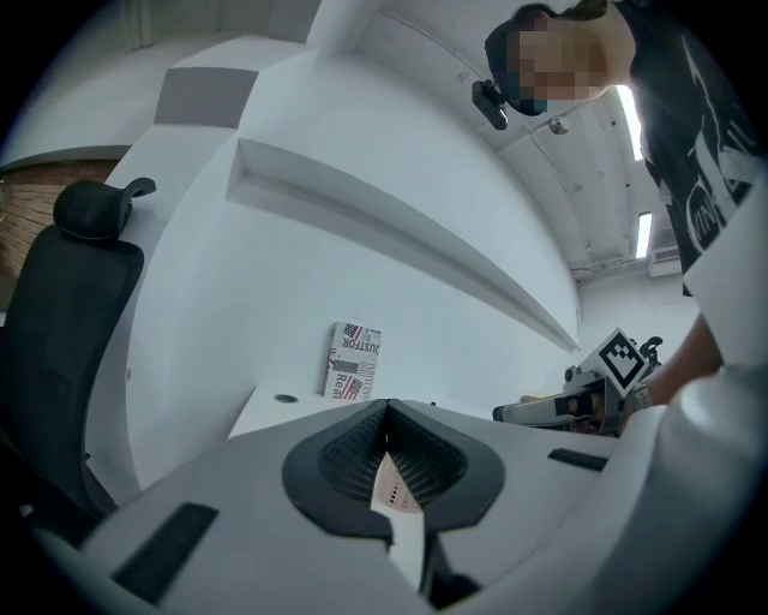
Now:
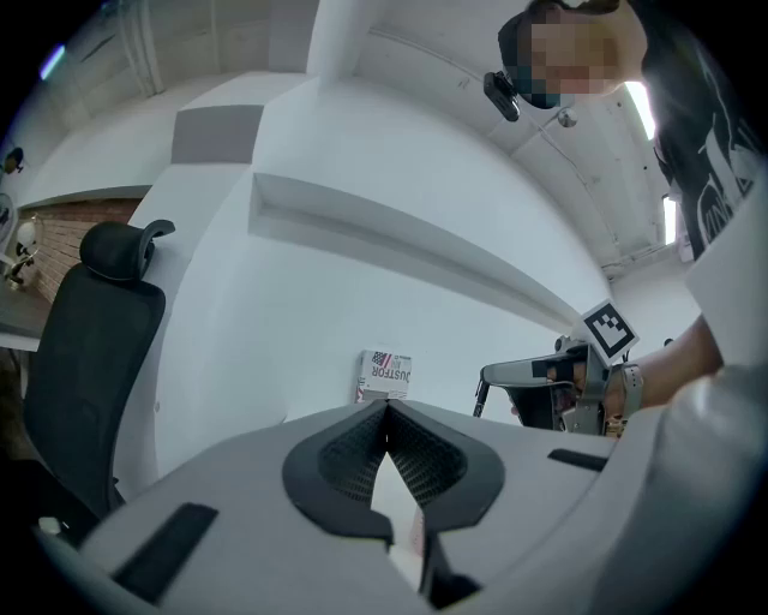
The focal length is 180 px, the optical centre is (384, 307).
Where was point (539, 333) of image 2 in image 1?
[507, 323]
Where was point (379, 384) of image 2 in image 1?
[350, 355]
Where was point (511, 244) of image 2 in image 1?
[487, 236]
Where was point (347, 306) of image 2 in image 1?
[322, 279]
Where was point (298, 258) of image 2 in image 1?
[276, 228]
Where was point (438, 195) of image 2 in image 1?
[421, 179]
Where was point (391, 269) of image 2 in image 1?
[368, 247]
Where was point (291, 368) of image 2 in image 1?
[262, 337]
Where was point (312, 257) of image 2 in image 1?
[290, 228]
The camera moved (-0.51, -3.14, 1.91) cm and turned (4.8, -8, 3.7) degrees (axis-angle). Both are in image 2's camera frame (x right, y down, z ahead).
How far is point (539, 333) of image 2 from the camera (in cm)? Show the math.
Match in image 1: (507, 323)
Lens distortion: too large to triangulate
Depth ≈ 99.7 cm
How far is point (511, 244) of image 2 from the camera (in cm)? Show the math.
Match in image 1: (487, 236)
Lens distortion: too large to triangulate
Depth ≈ 81.1 cm
